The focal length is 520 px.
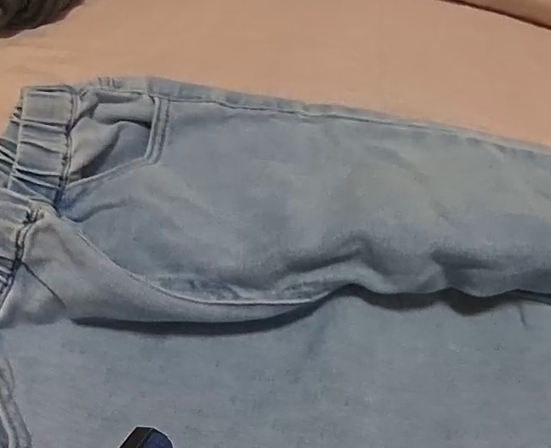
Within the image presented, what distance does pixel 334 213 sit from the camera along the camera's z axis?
25.1 cm

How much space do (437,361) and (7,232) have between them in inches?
7.30

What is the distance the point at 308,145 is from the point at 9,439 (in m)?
0.203

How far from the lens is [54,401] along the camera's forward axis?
0.178m

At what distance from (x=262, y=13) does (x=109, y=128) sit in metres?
0.230

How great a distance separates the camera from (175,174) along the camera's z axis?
0.849ft

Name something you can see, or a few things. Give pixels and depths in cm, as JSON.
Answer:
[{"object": "bed", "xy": [484, 37], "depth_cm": 46.6}, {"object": "pants", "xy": [365, 343], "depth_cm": 20.9}]

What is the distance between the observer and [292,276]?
22.3 centimetres

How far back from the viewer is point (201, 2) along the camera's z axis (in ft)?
1.509

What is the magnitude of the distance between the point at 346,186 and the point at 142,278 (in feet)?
0.367

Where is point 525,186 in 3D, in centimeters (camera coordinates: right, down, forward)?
(14.2, -2.3, 29.0)

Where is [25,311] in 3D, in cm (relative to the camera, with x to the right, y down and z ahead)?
(-10.0, 3.1, 19.6)

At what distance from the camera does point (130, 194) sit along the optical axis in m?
0.244

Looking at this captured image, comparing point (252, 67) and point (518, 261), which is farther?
point (252, 67)

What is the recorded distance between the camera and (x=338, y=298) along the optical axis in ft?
0.734

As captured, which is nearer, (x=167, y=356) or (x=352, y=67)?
(x=167, y=356)

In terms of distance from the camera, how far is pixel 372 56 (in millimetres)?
405

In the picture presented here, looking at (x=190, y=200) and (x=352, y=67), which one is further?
(x=352, y=67)
